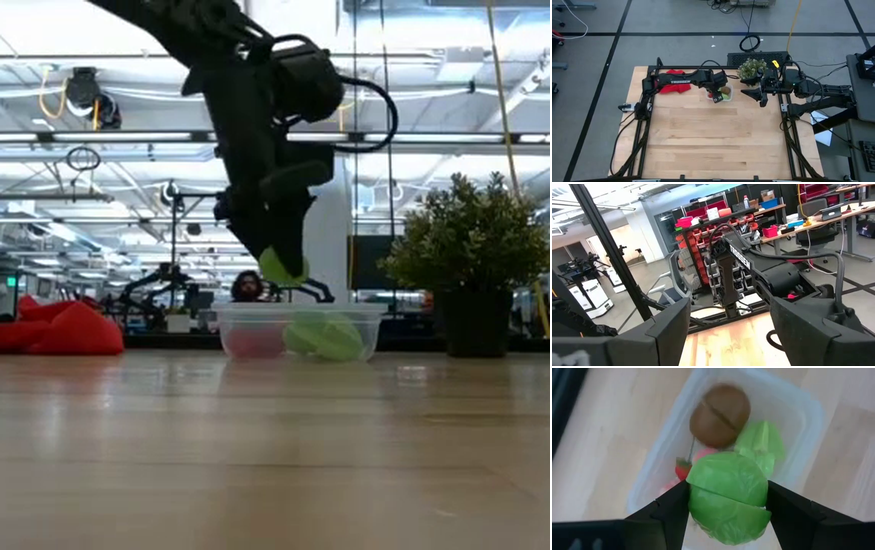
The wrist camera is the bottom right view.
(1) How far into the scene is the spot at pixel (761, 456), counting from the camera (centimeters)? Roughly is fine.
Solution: Approximately 15 cm
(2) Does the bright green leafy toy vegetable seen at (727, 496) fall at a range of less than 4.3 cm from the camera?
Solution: No
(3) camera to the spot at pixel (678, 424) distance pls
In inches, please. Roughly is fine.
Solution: Approximately 8 in
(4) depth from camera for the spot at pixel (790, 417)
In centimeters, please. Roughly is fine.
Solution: Approximately 19 cm
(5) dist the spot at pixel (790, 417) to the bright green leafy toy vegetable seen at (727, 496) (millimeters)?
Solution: Approximately 148 mm
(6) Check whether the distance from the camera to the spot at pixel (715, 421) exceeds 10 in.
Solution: No
